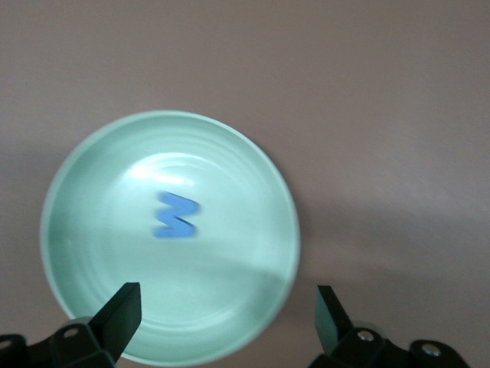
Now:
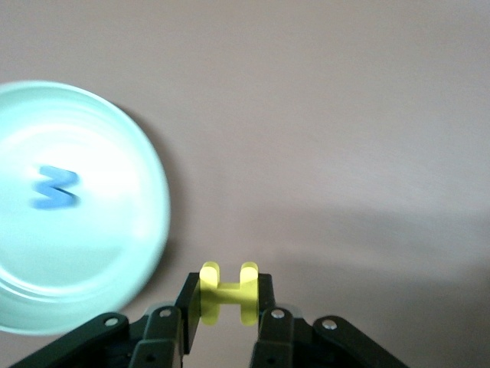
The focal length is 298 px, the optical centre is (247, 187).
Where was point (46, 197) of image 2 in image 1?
[169, 227]
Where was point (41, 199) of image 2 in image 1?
[164, 229]
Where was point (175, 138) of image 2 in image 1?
[301, 174]
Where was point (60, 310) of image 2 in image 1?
[180, 341]
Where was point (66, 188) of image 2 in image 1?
[188, 218]
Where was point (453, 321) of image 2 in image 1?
out of view
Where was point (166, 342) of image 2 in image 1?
on the gripper
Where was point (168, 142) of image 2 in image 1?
[293, 177]
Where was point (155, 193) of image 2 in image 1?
[284, 233]
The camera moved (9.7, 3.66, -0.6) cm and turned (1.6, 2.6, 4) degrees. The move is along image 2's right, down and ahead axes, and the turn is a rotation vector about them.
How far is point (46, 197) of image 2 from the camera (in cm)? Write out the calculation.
Match in image 1: (169, 227)
Lens distortion: small
Corrected for the turn = (169, 227) rotated by (-1.6, -2.6, -4) degrees = (157, 242)
Disparity in x = 157 - 46 = 111 px
Pixels from centre = 157 - 247 = -90 px
Depth = (focal length * move right - pixels from centre * move ahead) / disparity = (298 * 9.7 - (-90) * (-0.6)) / 111 = (2890.6 - 54) / 111 = 2836.6 / 111 = 25.6 cm
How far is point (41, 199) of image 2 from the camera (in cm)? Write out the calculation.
Match in image 1: (164, 229)
Lens distortion: small
Corrected for the turn = (164, 229) rotated by (-1.6, -2.6, -4) degrees = (152, 244)
Disparity in x = 152 - 41 = 111 px
Pixels from centre = 152 - 247 = -95 px
Depth = (focal length * move right - pixels from centre * move ahead) / disparity = (298 * 9.7 - (-95) * (-0.6)) / 111 = (2890.6 - 57) / 111 = 2833.6 / 111 = 25.5 cm
